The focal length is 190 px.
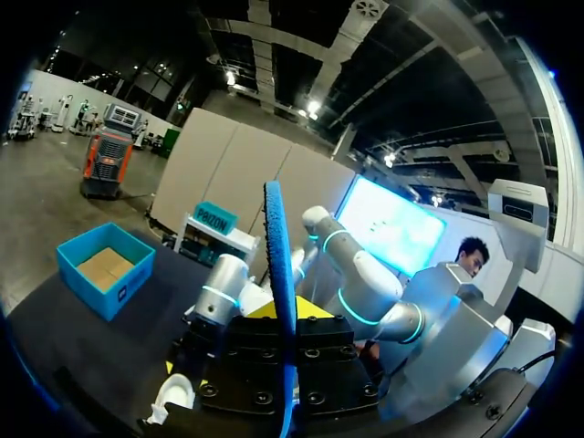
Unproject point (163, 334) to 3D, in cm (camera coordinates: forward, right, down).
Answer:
(47.9, -43.9, 38.5)

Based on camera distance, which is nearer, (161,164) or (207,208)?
(207,208)

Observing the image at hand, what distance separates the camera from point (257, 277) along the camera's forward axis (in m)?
2.31

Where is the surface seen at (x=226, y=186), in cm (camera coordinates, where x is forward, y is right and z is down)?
(227.8, -79.2, -45.8)

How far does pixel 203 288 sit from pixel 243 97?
26.456 ft

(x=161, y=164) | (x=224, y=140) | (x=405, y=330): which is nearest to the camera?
(x=405, y=330)

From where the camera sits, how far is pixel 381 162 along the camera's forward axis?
6.35 m

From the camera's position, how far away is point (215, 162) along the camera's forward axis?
88.35 inches

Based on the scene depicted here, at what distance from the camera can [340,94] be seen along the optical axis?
437.2cm

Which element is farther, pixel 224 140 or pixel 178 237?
pixel 224 140

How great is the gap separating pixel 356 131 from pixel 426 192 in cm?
342.3

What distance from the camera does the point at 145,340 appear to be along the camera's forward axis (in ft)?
1.32

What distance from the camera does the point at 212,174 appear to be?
7.448 feet

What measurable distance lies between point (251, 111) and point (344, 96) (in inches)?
148.68

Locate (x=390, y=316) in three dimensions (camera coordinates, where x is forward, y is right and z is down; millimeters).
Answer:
(376, 236, 220)

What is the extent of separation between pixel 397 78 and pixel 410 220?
3.34m

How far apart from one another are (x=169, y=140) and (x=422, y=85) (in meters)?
7.40

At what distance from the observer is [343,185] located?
2.11 m

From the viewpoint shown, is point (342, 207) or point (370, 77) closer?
point (342, 207)

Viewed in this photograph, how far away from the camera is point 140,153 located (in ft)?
16.73

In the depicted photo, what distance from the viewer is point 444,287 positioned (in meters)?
0.38

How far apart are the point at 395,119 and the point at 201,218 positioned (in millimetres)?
5097

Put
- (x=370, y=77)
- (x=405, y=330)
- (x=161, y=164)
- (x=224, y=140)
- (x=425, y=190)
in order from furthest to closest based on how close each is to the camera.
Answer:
(x=425, y=190), (x=161, y=164), (x=370, y=77), (x=224, y=140), (x=405, y=330)
